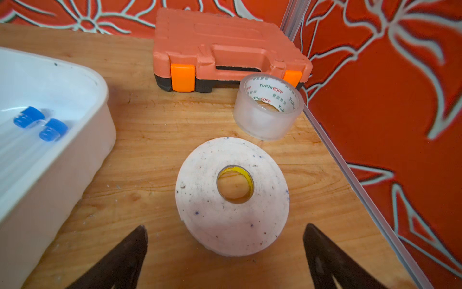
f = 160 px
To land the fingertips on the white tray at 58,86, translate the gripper 186 mm left, 58 mm up and 120 mm forward.
